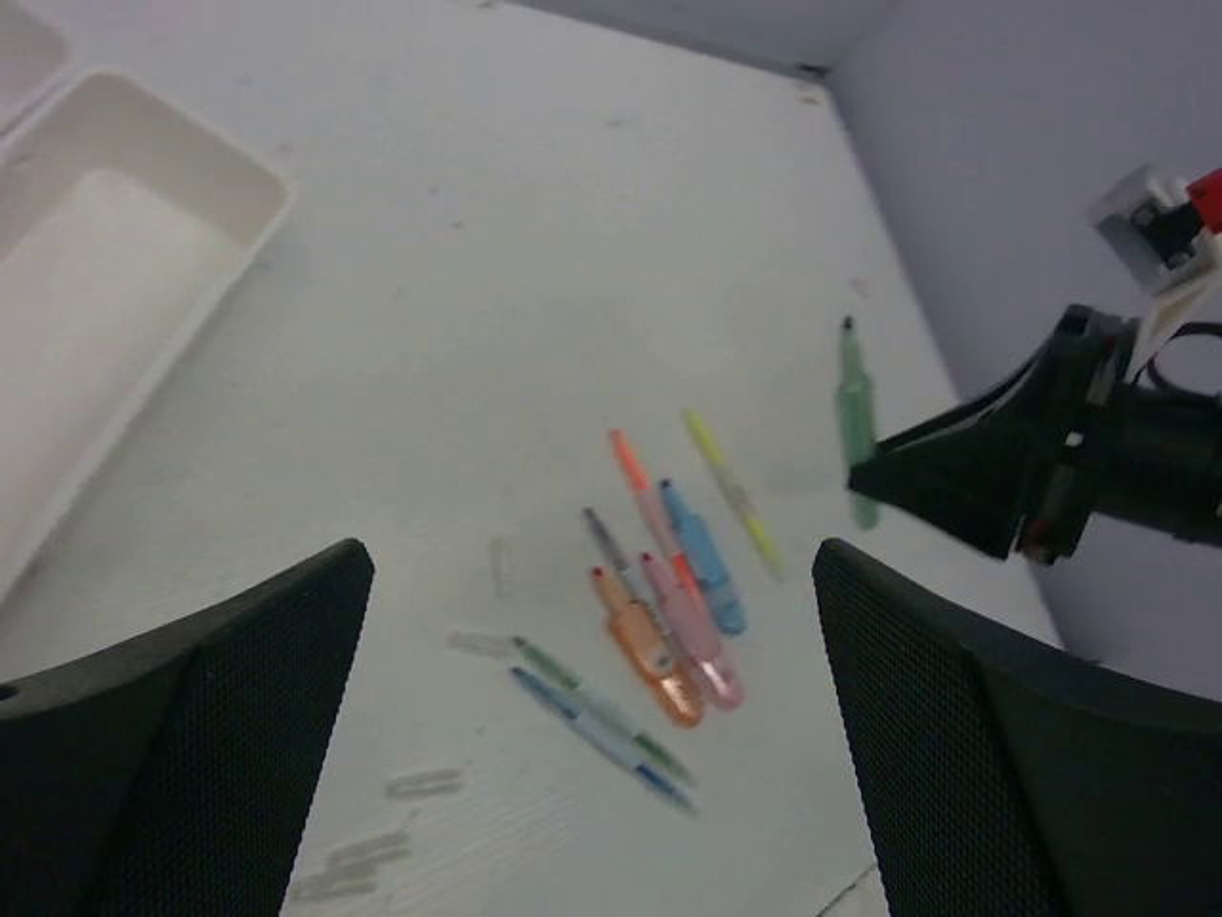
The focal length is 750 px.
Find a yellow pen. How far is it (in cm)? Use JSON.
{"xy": [697, 428], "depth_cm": 54.8}
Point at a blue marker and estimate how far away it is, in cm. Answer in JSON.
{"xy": [715, 581], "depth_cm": 49.8}
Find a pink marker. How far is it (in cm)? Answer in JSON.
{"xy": [694, 629], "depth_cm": 47.7}
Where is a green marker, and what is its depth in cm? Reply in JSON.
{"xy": [554, 669], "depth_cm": 42.1}
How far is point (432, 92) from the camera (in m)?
0.51
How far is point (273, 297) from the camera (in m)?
0.40
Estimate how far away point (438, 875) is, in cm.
35.2
